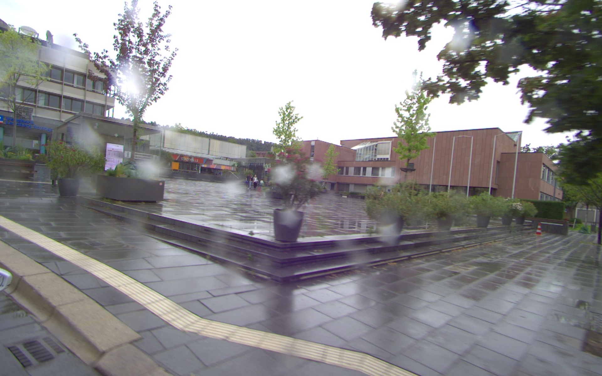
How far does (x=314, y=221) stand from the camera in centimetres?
1006

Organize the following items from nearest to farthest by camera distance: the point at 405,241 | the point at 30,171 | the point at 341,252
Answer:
the point at 341,252 → the point at 405,241 → the point at 30,171

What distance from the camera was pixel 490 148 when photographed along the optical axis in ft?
118

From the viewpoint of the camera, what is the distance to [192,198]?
48.4 ft

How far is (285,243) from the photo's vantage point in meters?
5.74

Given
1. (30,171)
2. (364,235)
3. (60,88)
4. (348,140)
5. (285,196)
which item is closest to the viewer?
(285,196)

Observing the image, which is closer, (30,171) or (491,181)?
(30,171)

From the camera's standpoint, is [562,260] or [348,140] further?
[348,140]

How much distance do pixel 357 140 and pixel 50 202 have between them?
6861 cm

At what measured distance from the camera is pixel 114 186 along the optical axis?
9.71 metres

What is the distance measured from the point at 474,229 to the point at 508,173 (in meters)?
28.7

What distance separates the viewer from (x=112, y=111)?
46048 mm

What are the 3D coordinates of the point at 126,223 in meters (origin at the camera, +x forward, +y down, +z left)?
(7.78, 0.65, 4.42)

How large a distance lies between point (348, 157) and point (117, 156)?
5443 centimetres

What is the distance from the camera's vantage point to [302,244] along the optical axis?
598 cm

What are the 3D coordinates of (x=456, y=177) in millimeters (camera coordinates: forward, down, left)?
(38342, -2275, -19151)

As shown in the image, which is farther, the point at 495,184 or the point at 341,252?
the point at 495,184

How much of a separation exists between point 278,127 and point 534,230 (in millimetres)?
19509

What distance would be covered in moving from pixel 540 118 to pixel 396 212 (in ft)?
18.5

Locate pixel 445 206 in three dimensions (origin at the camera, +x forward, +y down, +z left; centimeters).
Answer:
(1200, 38, -556)

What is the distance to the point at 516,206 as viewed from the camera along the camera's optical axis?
18446 mm

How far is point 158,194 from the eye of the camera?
10566mm

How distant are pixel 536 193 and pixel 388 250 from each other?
36.3 metres
